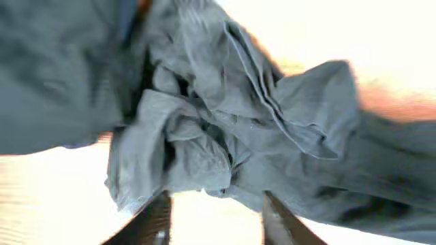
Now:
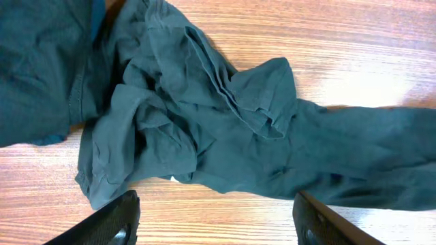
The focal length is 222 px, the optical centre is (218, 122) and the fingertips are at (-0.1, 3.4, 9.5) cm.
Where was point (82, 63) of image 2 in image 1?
[108, 67]
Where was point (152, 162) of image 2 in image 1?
[182, 178]
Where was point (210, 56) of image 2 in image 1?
[254, 58]
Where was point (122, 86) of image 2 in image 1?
[150, 92]
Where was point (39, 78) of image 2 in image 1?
[62, 84]
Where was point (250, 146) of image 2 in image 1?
[296, 164]
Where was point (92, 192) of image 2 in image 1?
[119, 202]
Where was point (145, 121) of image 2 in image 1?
[175, 132]
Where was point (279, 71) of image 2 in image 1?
[338, 78]
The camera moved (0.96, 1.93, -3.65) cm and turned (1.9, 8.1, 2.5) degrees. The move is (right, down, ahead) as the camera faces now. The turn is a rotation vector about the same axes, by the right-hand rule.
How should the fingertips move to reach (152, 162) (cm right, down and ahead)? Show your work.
Same point in image 1: (182, 178)
Lens distortion: small
Corrected for the turn = (182, 178) rotated by (-1.9, -8.1, -2.5) degrees = (151, 190)
Parallax in y = 190 − 162 = 28 px
Pixels from centre = 190 − 122 = 68 px
Depth = (focal length × move down − pixels from centre × move ahead) / parallax = (222 × 1.93 − 68 × (-3.65)) / 28 = (428.46 − (-248.2)) / 28 = 676.66 / 28 = 24.2 cm
Right of the camera = (x − centre x) × depth / focal length = (152 − 218) × 24.2 / 222 = -7.2 cm
Down from the camera = (y − centre y) × depth / focal length = (162 − 122) × 24.2 / 222 = 4.4 cm
From the fingertips = (right, down, depth) − fingertips = (-7.2, 4.4, 24.2) − (-0.1, 3.4, 9.5) = (-7.1, 1.0, 14.7) cm
Between the fingers? no
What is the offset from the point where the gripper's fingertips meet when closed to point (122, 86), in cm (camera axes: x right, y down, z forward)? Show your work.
Same point in image 1: (150, 92)
Lens distortion: small
Corrected for the turn = (150, 92) rotated by (-1.9, -8.1, -2.5) degrees = (113, 102)
Parallax in y = 102 − 86 = 16 px
Pixels from centre = 102 − 122 = -20 px
Depth = (focal length × move down − pixels from centre × move ahead) / parallax = (222 × 1.93 − (-20) × (-3.65)) / 16 = (428.46 − 73) / 16 = 355.46 / 16 = 22.2 cm
Right of the camera = (x − centre x) × depth / focal length = (122 − 218) × 22.2 / 222 = -9.6 cm
Down from the camera = (y − centre y) × depth / focal length = (86 − 122) × 22.2 / 222 = -3.6 cm
From the fingertips = (right, down, depth) − fingertips = (-9.6, -3.6, 22.2) − (-0.1, 3.4, 9.5) = (-9.5, -7.0, 12.7) cm
Between the fingers? no
